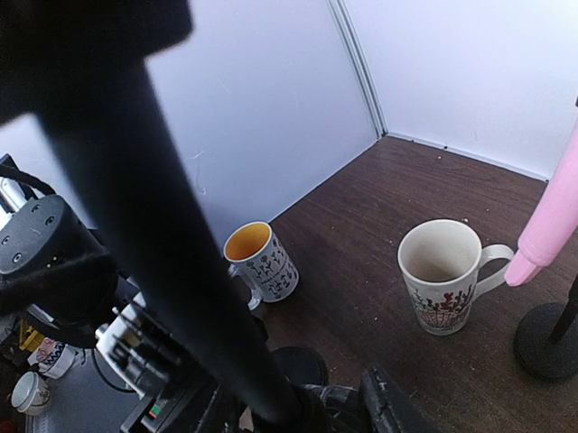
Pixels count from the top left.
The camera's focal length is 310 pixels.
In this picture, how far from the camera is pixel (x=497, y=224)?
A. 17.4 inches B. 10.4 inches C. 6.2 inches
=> A
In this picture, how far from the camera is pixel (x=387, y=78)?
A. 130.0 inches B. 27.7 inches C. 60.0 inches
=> B
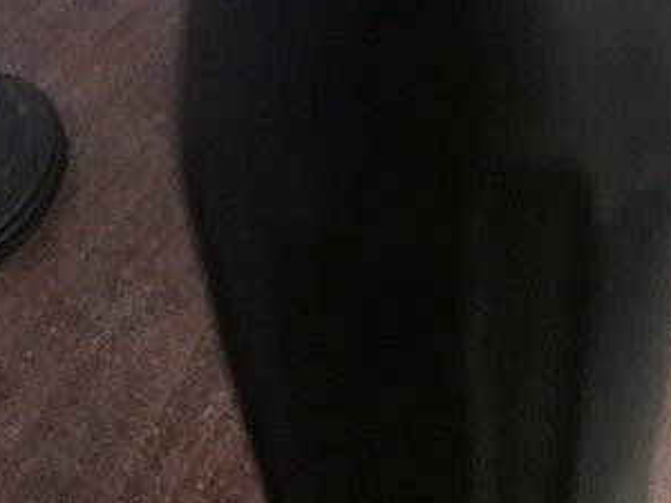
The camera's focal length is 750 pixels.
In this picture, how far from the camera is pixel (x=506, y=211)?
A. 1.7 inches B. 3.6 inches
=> A
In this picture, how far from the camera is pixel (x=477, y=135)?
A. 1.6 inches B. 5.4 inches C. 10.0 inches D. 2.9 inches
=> A
